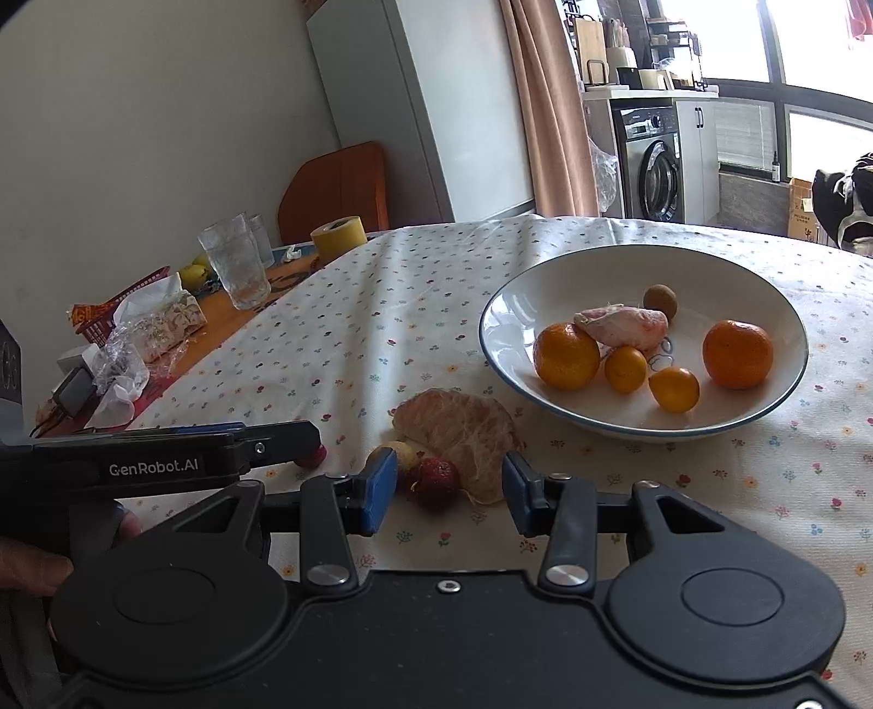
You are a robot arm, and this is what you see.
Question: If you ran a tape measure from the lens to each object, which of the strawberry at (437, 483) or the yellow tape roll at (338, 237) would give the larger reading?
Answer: the yellow tape roll

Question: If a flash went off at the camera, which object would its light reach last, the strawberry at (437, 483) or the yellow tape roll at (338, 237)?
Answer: the yellow tape roll

